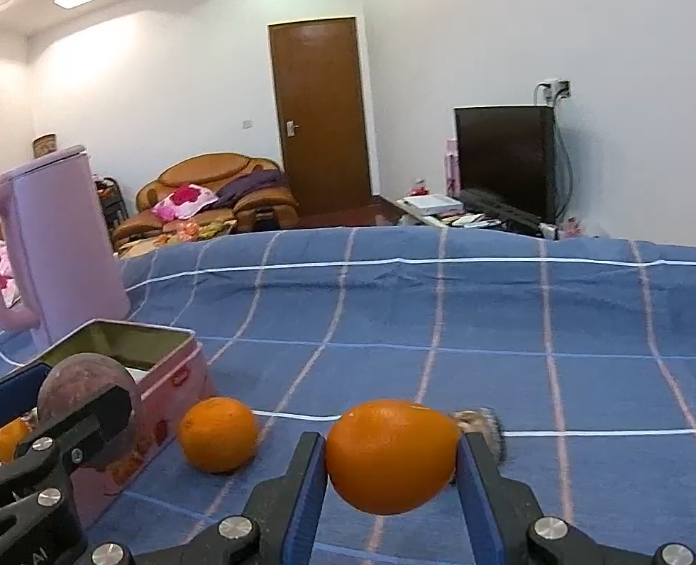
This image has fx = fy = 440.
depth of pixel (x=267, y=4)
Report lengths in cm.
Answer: 365.8 cm
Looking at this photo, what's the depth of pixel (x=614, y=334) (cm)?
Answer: 29.3 cm
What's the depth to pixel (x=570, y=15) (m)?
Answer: 1.225 m
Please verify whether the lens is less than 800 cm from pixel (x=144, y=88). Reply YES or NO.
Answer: YES
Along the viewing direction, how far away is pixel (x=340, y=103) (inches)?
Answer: 162.6 in
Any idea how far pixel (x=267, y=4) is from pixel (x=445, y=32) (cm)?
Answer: 234.7 cm
